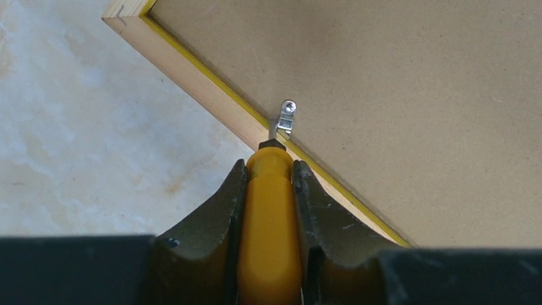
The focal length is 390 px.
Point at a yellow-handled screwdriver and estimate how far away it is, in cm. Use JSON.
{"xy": [268, 268], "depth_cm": 8.8}
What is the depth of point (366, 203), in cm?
22.7
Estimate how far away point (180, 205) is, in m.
0.253
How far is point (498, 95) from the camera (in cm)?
19.5
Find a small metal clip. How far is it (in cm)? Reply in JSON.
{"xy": [284, 123], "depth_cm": 21.3}
